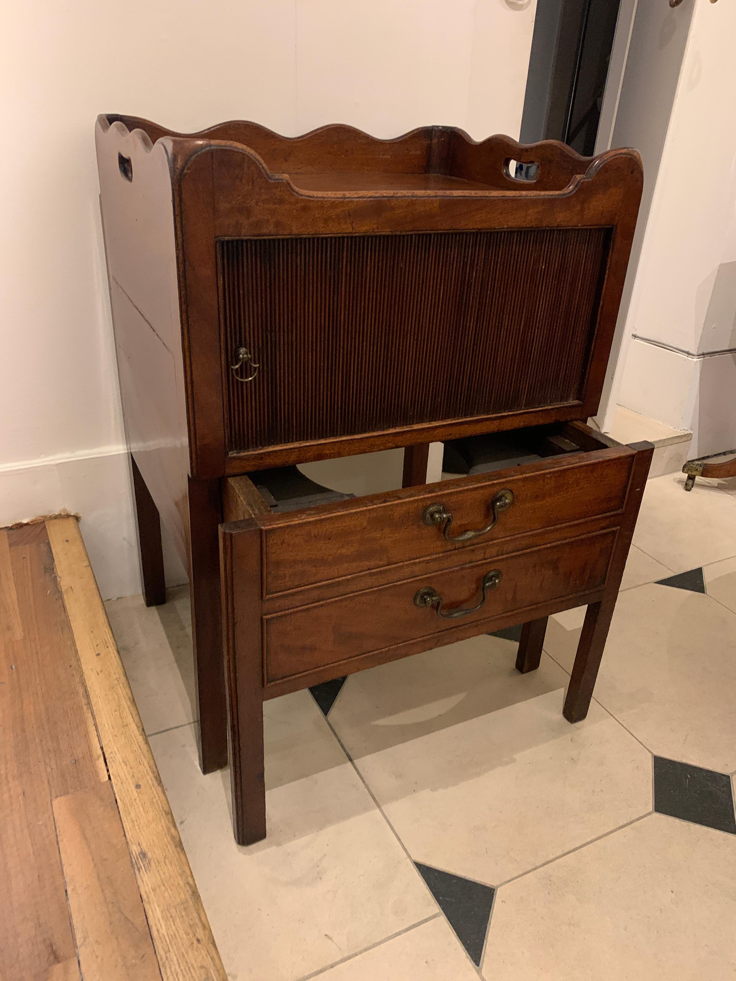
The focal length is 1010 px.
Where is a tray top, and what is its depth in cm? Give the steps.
Pixel: (385, 157)
Edges: (98, 122), (585, 173)
Span in pixels = √((585 − 98)² + (173 − 122)²) = 490 px
True span ≈ 60.8 cm
Depth = focal length × true span ÷ span in pixels = 1010 × 60.8 ÷ 490 = 125.3 cm
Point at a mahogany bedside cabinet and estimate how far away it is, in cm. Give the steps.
Pixel: (361, 370)
Edges: (263, 836), (351, 130)
Span in pixels = √((351 − 263)² + (836 − 130)²) = 711 px
True span ≈ 73.7 cm
Depth = focal length × true span ÷ span in pixels = 1010 × 73.7 ÷ 711 = 104.7 cm
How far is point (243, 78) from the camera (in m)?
1.240
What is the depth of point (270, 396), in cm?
99.9
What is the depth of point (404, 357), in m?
1.050
